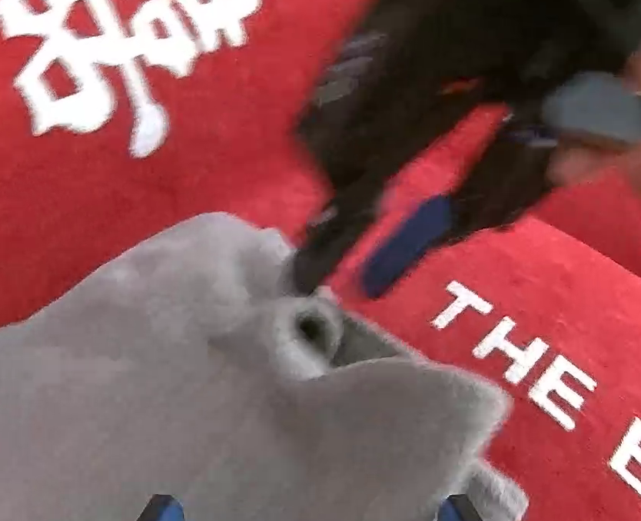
Query: Tell me the distance between the camera and the point at (587,443).
A) 6.9 inches B) 3.8 inches
Result: A
Query: Checking: how far is the point at (493,246) from my camera right now?
A) 10.5 inches B) 6.6 inches
Result: A
Query: Is the point at (181,79) nearer to the camera than the point at (431,217), or the other way round?
A) the point at (431,217) B) the point at (181,79)
Result: A
Query: What's the depth to the point at (638,355)?
A) 5.4 inches B) 8.0 inches
Result: B
Query: what is distance of the point at (77,180) to the camera
A) 38.8 inches B) 11.1 inches C) 16.8 inches D) 25.6 inches
Result: B
Query: From where this photo was taken, how far away is the point at (121,78)?
A) 52.0 inches B) 5.0 inches C) 23.8 inches D) 10.9 inches
Result: D
